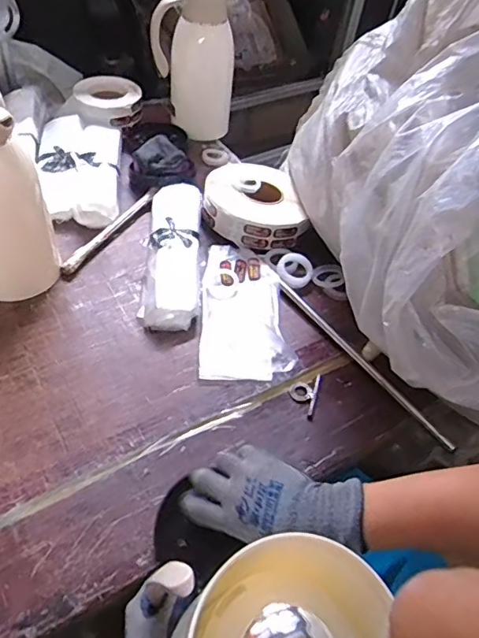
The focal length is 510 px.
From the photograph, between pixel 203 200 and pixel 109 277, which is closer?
pixel 109 277

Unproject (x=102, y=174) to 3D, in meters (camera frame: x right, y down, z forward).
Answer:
(-0.254, -0.269, 0.944)

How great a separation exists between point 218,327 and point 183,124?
606mm

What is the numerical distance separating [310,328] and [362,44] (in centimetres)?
55.7

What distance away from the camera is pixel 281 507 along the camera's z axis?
47.1 cm

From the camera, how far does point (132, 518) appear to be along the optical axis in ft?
1.840

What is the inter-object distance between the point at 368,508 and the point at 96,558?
286mm

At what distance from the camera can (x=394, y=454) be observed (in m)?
0.824

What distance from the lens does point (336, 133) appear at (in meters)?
0.769

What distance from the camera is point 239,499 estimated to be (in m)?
0.482

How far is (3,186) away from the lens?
0.669m

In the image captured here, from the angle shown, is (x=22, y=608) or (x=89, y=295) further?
(x=89, y=295)

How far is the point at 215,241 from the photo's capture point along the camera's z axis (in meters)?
0.887

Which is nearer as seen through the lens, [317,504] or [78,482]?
[317,504]

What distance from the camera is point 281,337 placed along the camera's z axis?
0.764 meters

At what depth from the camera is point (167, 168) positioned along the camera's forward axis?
3.172 ft

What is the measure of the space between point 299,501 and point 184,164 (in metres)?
0.725

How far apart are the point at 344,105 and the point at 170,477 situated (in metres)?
0.609

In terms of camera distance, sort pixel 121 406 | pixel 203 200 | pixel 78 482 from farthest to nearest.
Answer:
pixel 203 200 > pixel 121 406 > pixel 78 482

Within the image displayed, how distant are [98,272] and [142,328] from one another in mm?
144

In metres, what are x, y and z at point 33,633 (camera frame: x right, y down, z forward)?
(-0.194, 0.296, 0.477)

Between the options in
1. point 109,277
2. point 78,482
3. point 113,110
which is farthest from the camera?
point 113,110

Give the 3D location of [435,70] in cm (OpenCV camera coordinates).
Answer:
(26.6, -33.8, 68.9)
